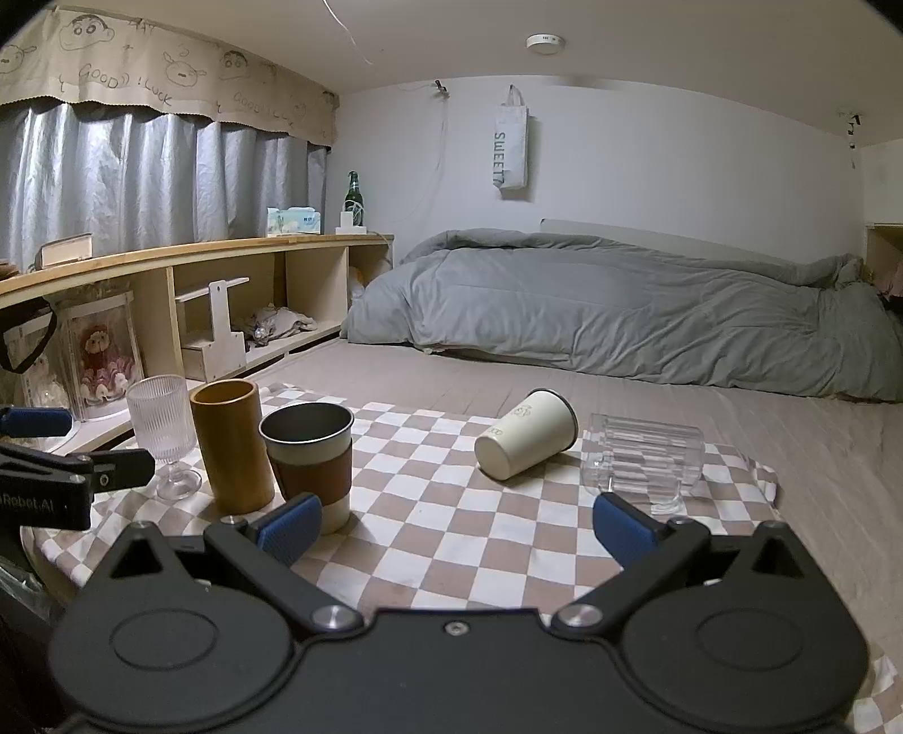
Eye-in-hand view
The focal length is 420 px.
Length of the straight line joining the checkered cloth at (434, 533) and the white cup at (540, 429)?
167 mm.
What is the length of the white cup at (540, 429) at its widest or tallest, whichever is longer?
123 mm.
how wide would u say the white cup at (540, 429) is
65 mm.
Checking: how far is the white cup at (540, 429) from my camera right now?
454 mm.
